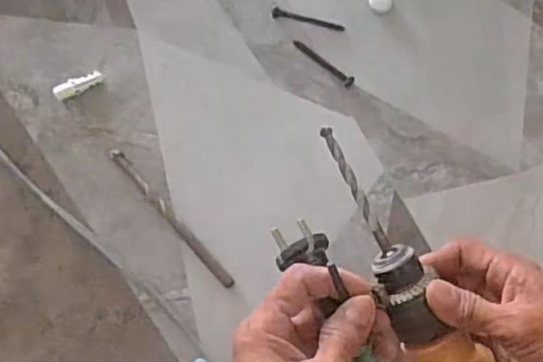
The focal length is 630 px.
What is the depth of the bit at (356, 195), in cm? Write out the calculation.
Edge pixels: (322, 127), (387, 251)
Real size ≈ 8.5 cm
Size in pixels = √((387 − 322)² + (251 − 127)²) = 140 px
Depth = focal length × real size / size in pixels = 630 × 8.5 / 140 = 38.2 cm
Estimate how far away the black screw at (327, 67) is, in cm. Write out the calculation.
Edge pixels: (292, 42), (354, 84)
Real size ≈ 6.0 cm
Size in pixels = √((354 − 292)² + (84 − 42)²) = 75 px
Depth = focal length × real size / size in pixels = 630 × 6.0 / 75 = 50.4 cm
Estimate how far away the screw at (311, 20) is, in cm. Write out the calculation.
Edge pixels: (270, 11), (345, 30)
Real size ≈ 6.2 cm
Size in pixels = √((345 − 270)² + (30 − 11)²) = 77 px
Depth = focal length × real size / size in pixels = 630 × 6.2 / 77 = 50.7 cm
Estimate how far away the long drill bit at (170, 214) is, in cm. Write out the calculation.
Edge pixels: (111, 149), (233, 286)
Real size ≈ 14.5 cm
Size in pixels = √((233 − 111)² + (286 − 149)²) = 183 px
Depth = focal length × real size / size in pixels = 630 × 14.5 / 183 = 49.9 cm
